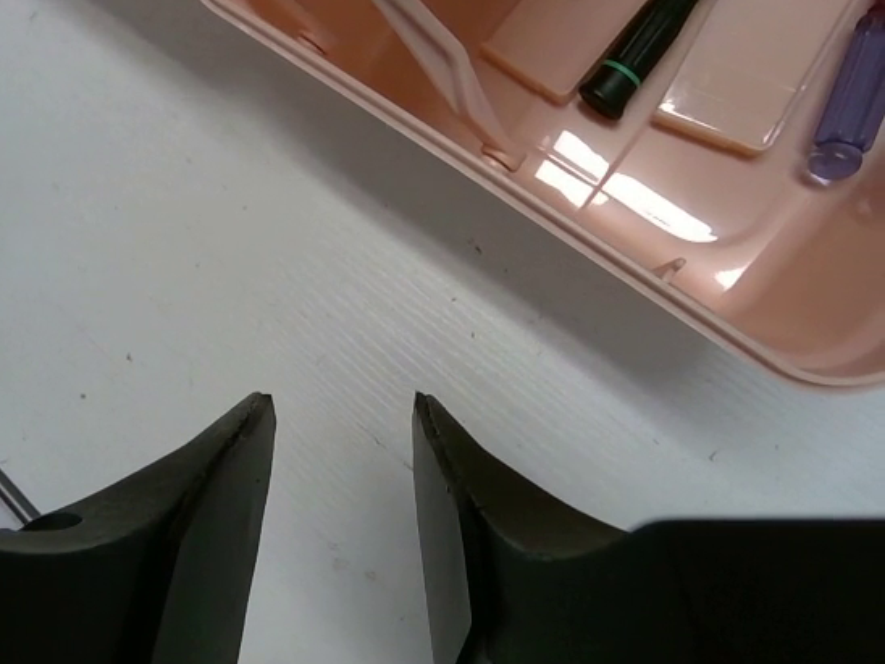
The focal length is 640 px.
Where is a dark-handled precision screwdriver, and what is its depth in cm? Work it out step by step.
Pixel: (635, 54)
Opposite edges: (643, 8), (679, 34)
Size in the image = √((679 − 643)² + (34 − 8)²) = 44 px
Real size ≈ 1.6 cm
Depth = focal length × real size / size in the image = 640 × 1.6 / 44 = 23.3 cm
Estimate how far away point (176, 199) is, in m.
0.304
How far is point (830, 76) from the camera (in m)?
0.220
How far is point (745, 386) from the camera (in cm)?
23.5
